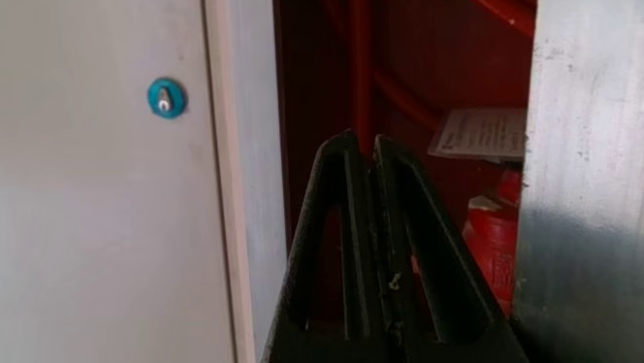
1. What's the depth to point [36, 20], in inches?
31.1 inches
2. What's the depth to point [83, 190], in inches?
34.0 inches
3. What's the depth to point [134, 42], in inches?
30.2 inches
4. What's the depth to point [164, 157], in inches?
32.1 inches
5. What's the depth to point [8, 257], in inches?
37.0 inches
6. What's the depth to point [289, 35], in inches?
23.4 inches
